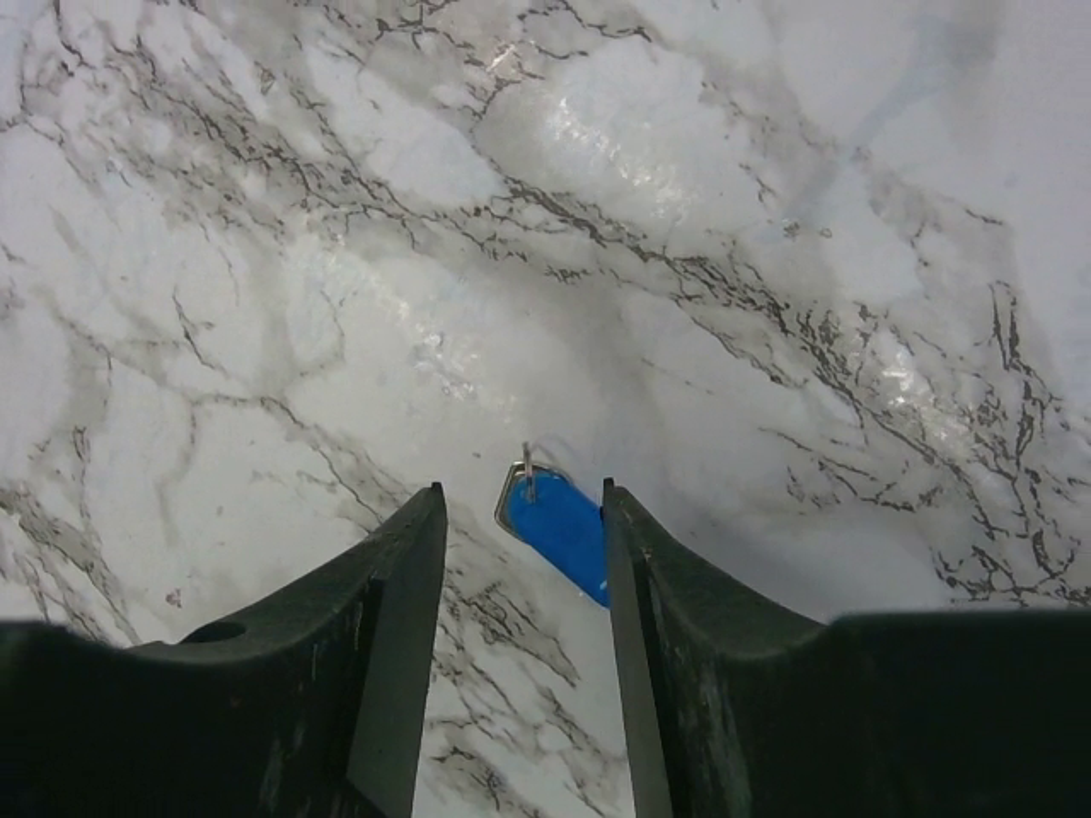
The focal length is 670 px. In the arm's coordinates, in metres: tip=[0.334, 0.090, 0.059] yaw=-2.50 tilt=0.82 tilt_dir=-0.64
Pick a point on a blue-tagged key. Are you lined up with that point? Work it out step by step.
Blue-tagged key: at (542, 510)
Going straight down, the gripper lands at: (574, 466)
Offset right in the image ≈ -0.009 m
Offset up in the image ≈ -0.013 m
Image right, in the arm's axes = (cos(yaw), sin(yaw)) = (cos(-2.50), sin(-2.50)) = (-0.801, -0.598)
Image up, in the arm's axes = (-sin(yaw), cos(yaw)) = (0.598, -0.801)
Move = offset right * image right + offset up * image up = -0.009 * (-0.801, -0.598) + (-0.013) * (0.598, -0.801) = (-0.001, 0.016) m
New position = tip + move = (0.334, 0.090) + (-0.001, 0.016) = (0.333, 0.106) m
Distance to move = sqrt((-0.001)^2 + 0.016^2) = 0.016 m
Lined up (within 0.02 m)? 0.016 < 0.02, so yes
